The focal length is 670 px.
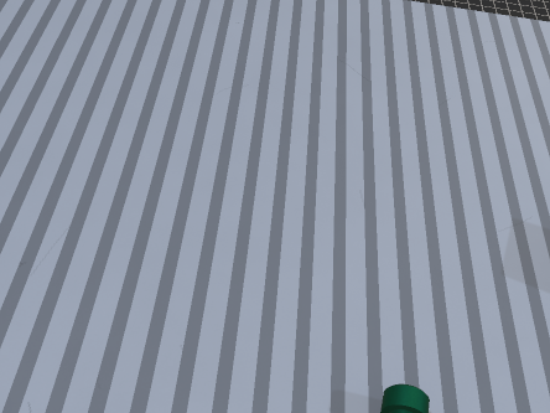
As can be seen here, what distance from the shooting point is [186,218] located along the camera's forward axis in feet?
0.913

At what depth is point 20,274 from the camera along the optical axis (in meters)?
0.249

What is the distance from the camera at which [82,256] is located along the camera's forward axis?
0.848ft

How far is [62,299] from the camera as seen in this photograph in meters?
0.244

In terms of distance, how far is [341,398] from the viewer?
23.2cm

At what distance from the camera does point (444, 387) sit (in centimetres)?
24.1

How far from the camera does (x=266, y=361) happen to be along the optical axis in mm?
238

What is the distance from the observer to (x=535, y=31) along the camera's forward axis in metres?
0.415

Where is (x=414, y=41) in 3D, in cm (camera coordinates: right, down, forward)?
(8.0, -9.5, 39.0)

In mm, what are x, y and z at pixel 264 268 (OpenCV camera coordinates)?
(-4, 25, 266)

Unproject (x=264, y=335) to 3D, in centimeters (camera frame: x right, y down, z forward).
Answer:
(-0.4, 4.8, 24.5)

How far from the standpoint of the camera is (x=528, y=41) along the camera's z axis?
1.333ft
